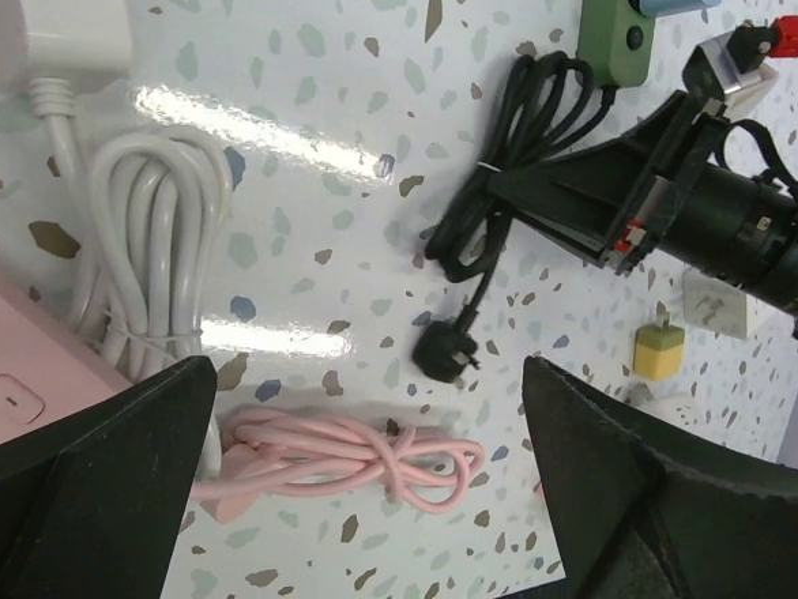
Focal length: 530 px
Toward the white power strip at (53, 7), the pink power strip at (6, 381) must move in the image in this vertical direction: up.
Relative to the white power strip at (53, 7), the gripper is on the right.
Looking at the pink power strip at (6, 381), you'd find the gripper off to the right in this shot.
